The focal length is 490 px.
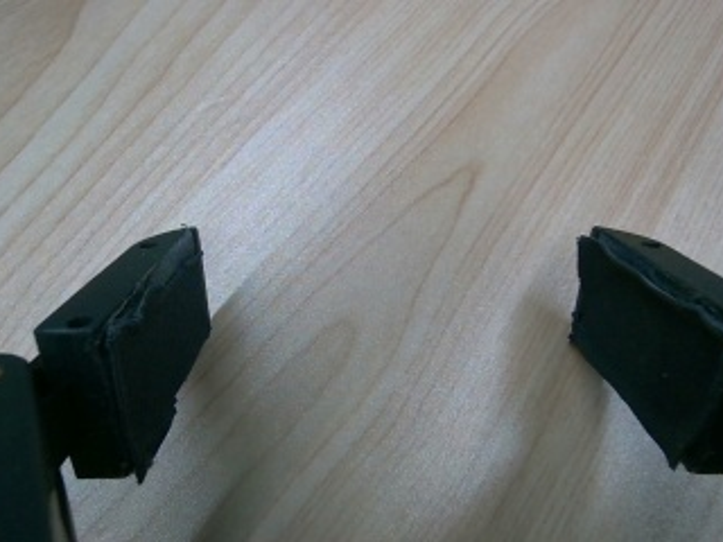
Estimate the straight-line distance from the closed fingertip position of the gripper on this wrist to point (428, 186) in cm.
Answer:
2.3

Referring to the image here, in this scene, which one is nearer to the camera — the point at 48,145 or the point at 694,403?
the point at 694,403

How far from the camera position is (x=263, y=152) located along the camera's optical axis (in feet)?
0.39

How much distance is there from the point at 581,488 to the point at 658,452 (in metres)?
0.02

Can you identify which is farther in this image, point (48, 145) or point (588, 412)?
point (48, 145)

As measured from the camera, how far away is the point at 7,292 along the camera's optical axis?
0.10 metres

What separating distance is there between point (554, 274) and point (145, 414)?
0.08m

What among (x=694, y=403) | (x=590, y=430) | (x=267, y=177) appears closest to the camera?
(x=694, y=403)

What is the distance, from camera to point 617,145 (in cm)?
12.2

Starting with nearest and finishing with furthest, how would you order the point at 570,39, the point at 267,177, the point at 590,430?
the point at 590,430 → the point at 267,177 → the point at 570,39

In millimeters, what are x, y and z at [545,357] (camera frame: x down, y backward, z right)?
(18, -99, 37)

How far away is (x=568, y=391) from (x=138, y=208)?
101 mm

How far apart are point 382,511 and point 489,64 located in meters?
0.11

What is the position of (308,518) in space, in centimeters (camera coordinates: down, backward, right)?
(4.4, -8.6, -0.9)

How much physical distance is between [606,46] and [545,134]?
1.51 inches

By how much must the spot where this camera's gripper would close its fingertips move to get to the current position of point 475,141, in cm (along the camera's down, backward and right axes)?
(-3.4, -1.0, 1.9)

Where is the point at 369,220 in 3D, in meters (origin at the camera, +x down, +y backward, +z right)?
(-0.012, -0.112, 0.002)

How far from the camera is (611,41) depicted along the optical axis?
137 millimetres

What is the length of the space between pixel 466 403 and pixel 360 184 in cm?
5.5

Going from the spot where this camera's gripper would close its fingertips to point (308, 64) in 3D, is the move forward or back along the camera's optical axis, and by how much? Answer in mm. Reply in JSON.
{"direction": "forward", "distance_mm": 20}

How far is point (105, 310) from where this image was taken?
64mm

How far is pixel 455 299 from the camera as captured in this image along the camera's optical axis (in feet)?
0.34

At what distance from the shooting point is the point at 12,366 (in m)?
0.06

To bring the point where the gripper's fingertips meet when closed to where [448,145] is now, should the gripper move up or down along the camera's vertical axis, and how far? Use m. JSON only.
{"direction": "up", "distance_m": 0.033}

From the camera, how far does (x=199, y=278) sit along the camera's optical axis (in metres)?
0.09

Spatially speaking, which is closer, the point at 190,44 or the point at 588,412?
the point at 588,412

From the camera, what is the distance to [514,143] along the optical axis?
0.398 ft
